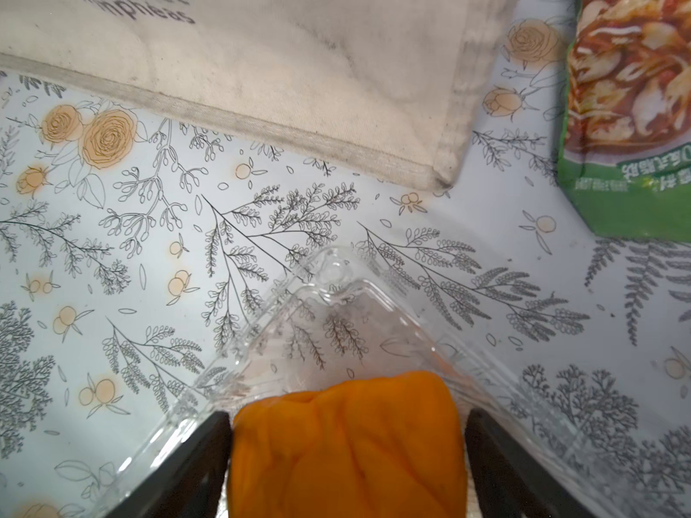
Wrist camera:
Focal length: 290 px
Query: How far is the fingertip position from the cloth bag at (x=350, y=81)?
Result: about 135 mm
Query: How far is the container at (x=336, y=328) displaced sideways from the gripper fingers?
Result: 5 mm to the left
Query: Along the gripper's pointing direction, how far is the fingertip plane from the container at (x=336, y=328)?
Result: about 51 mm
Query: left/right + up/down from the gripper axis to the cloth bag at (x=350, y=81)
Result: 2 mm to the right, 97 mm up
